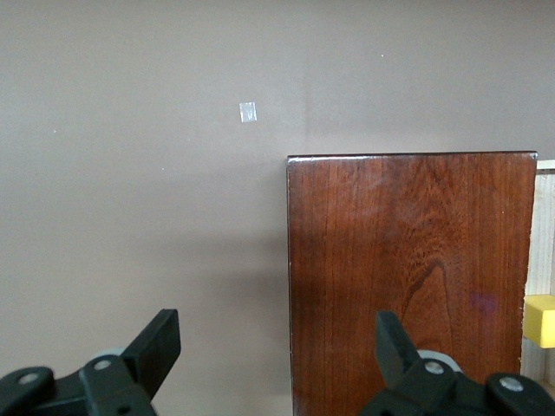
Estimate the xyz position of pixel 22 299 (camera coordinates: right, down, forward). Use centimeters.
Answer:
(-44.6, 15.2, 57.8)

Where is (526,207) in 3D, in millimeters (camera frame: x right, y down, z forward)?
(258, -4, 348)

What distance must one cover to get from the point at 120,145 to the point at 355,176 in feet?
1.31

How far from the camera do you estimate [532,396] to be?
90mm

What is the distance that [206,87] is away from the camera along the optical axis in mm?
532

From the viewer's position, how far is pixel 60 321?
22.97 inches

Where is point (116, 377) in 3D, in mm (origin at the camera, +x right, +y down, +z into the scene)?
(-51, 52, 104)

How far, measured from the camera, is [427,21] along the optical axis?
1.702 ft

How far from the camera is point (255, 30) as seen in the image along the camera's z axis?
0.52m

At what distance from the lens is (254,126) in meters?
0.54

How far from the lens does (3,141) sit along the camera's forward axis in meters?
0.54

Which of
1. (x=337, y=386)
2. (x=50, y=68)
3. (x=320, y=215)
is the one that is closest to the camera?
(x=320, y=215)

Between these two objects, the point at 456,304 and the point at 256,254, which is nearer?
the point at 456,304

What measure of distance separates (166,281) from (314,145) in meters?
0.34

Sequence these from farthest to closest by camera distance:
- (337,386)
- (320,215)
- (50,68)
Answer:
(50,68) > (337,386) > (320,215)

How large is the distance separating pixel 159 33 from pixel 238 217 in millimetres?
315

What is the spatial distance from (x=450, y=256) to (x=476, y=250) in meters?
0.03

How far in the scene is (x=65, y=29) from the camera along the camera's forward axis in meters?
0.52

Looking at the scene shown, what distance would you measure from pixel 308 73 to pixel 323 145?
4.53 inches

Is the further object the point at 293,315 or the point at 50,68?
the point at 50,68

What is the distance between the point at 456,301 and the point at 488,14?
45.3cm

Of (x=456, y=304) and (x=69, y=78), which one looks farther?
(x=69, y=78)

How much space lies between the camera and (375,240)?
35.1 cm
